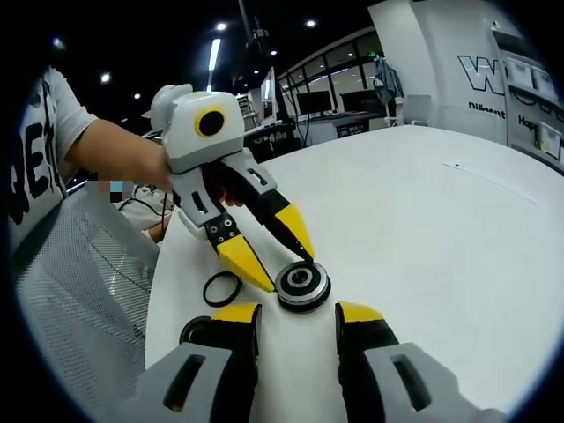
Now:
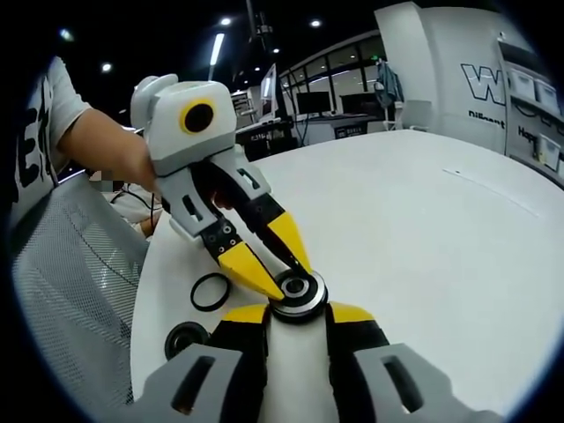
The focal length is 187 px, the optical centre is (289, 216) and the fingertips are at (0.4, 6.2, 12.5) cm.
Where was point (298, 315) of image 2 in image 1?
[302, 303]
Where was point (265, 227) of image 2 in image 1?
[273, 218]
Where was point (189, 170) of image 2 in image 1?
[201, 170]
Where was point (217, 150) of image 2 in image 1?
[227, 152]
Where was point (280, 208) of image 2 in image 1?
[286, 201]
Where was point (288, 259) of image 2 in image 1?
[294, 246]
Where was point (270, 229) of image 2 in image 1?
[277, 219]
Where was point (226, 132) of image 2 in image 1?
[235, 137]
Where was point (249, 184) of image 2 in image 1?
[258, 181]
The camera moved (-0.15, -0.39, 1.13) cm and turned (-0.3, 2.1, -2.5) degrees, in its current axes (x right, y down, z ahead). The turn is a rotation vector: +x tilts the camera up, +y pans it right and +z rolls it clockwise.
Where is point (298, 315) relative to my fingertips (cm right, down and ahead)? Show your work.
In image 1: (302, 303)
Lens distortion: too large to triangulate
Depth by eye: about 11.0 cm
Right of the camera: about 0.6 cm
Down from the camera: about 6.5 cm
From the fingertips = (right, down, depth) - fingertips = (0.6, 6.5, 11.0) - (0.4, 6.2, 12.5) = (0.2, 0.3, -1.5) cm
Between the fingers? yes
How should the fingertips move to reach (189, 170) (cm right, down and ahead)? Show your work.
In image 1: (201, 170)
Lens distortion: too large to triangulate
Depth by eye: about 13.4 cm
Right of the camera: about -8.2 cm
Down from the camera: about -3.8 cm
From the fingertips = (right, down, depth) - fingertips = (-8.2, -3.8, 13.4) - (0.4, 6.2, 12.5) = (-8.6, -10.0, 0.9) cm
Between the fingers? no
